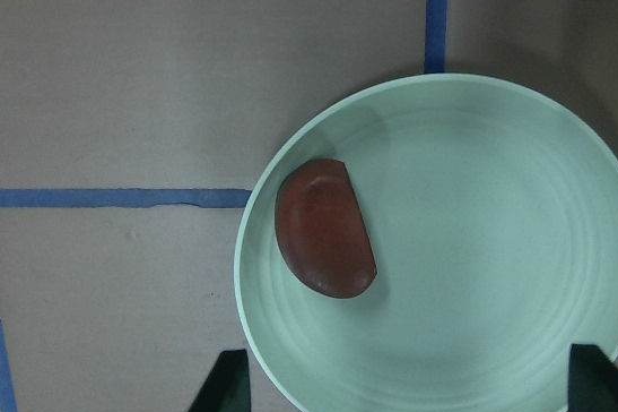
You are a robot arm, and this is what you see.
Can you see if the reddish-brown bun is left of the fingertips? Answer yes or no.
yes
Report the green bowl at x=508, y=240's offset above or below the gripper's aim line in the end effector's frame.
up 0.011 metres
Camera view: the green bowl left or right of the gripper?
right
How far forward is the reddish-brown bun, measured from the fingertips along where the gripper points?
0.073 metres
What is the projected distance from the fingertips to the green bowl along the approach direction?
0.113 metres
